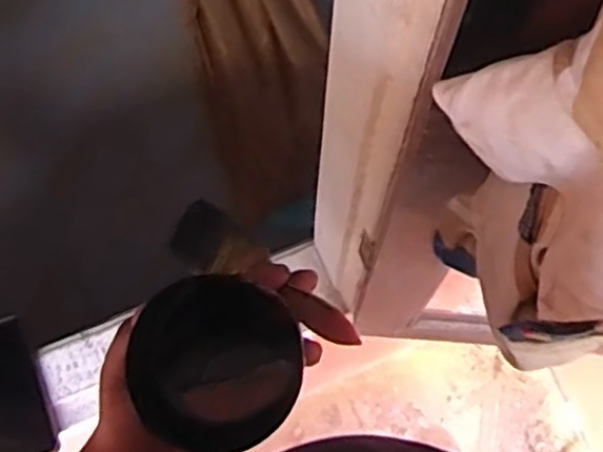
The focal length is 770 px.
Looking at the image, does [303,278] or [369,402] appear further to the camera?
[369,402]

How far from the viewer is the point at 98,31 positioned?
160.2cm

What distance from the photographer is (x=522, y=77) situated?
0.300m

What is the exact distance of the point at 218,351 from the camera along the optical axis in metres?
0.381

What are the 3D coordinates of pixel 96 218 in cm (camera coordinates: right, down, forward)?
(-40.3, -1.5, 151.1)

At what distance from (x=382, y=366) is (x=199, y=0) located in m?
0.862

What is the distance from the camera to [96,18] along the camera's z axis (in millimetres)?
1613

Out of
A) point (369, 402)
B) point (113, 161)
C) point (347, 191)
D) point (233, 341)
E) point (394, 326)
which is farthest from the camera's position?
point (113, 161)

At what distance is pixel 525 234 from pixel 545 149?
66 millimetres

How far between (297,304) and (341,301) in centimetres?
45.8

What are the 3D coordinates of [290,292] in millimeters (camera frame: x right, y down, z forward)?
(-6, 40, 464)

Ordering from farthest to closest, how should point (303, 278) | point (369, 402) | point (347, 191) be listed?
point (369, 402) → point (347, 191) → point (303, 278)

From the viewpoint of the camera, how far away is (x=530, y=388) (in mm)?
1391

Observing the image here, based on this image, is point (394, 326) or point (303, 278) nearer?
point (303, 278)

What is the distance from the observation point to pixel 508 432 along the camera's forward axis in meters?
1.373

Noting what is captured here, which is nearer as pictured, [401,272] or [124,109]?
[401,272]

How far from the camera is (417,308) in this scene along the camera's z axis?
2.663 feet

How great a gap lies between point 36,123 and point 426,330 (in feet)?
3.264

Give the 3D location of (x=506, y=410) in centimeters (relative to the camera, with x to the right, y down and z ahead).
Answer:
(37.3, 33.5, 138.7)

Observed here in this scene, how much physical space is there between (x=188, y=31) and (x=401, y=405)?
0.879 metres

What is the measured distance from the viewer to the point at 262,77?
1.669 m

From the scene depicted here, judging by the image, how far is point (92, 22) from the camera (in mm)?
1609

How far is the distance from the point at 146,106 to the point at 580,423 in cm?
103.0
